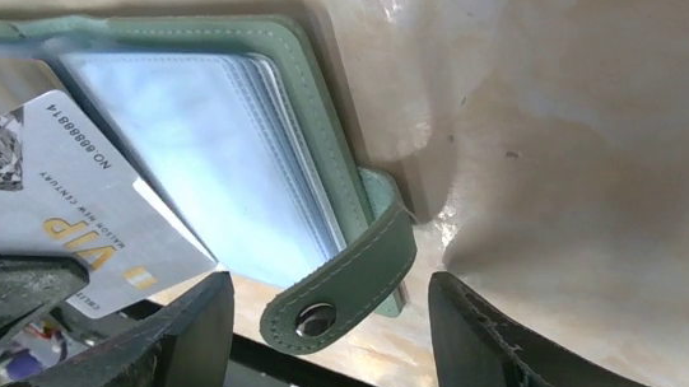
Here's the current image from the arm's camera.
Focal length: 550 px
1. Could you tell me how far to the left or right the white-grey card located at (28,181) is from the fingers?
8.8 centimetres left
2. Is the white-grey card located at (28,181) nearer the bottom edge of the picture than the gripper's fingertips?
no
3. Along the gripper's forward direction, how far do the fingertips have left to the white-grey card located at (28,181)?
2.7 centimetres
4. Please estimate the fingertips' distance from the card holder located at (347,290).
2.7 centimetres
